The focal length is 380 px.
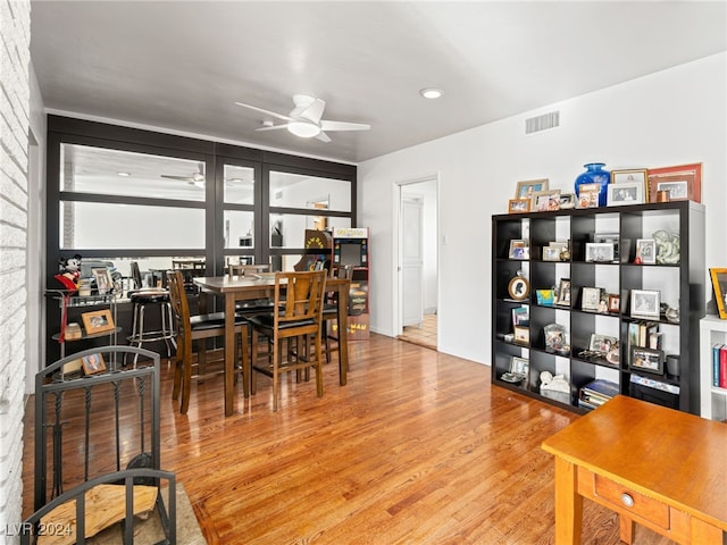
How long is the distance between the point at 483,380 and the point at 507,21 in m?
2.82

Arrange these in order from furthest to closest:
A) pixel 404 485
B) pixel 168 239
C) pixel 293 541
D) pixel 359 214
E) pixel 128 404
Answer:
pixel 359 214 → pixel 168 239 → pixel 128 404 → pixel 404 485 → pixel 293 541

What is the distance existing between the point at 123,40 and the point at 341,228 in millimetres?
3384

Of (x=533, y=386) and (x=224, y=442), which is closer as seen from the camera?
(x=224, y=442)

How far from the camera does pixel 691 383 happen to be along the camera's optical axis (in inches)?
91.0

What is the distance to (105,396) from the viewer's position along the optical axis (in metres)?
3.15

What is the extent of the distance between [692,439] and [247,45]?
10.1ft

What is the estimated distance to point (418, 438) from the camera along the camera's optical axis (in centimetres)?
244

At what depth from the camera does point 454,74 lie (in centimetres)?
284

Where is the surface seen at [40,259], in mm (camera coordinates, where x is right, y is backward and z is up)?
(-2926, -3414, 118)

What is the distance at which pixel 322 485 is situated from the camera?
1966 millimetres

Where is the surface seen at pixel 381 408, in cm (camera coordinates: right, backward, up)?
(14, -291, -105)

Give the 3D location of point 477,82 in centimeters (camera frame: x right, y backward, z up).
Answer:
(90, -297, 150)

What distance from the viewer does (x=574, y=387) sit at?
2.90 meters

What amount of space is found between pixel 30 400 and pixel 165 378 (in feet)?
3.19

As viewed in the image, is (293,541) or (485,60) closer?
(293,541)

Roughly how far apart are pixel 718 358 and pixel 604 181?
4.44ft

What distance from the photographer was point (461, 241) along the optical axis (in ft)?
13.8

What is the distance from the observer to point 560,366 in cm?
330

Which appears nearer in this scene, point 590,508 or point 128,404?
point 590,508

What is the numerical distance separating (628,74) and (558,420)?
8.57ft

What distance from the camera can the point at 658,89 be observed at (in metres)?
2.78

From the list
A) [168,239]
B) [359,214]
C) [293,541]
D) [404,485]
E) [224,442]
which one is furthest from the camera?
[359,214]
